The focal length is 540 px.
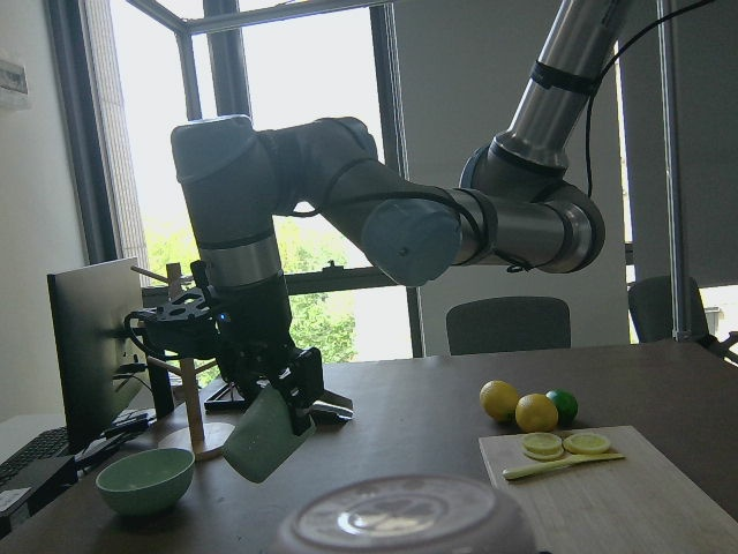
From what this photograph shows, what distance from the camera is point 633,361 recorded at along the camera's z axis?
118.6 cm

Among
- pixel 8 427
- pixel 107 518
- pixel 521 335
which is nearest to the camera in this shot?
pixel 107 518

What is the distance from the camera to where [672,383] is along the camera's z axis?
102.9 cm

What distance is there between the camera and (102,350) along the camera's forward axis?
1059 millimetres

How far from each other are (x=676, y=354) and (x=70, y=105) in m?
2.989

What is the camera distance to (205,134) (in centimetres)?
45.5

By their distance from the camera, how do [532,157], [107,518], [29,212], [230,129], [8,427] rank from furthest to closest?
[29,212]
[8,427]
[107,518]
[532,157]
[230,129]

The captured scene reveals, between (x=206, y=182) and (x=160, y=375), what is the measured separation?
849mm

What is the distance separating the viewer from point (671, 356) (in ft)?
3.915

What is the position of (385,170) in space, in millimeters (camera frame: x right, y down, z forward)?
(15, -102, 500)

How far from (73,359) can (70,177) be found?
2.292m

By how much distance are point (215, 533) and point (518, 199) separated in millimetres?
571

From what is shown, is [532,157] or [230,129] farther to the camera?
[532,157]

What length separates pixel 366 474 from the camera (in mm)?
802

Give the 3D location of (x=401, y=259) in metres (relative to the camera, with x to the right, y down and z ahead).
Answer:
(0.028, -0.019, 0.472)

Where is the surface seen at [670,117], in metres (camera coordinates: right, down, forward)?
(0.713, -0.386, 1.267)

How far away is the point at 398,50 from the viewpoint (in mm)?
2320

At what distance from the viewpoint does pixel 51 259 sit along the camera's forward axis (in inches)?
104.35

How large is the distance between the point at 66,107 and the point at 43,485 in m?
2.469

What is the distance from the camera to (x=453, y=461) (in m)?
0.818

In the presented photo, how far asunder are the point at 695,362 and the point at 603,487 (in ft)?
1.983

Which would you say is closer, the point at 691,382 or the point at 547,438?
the point at 547,438
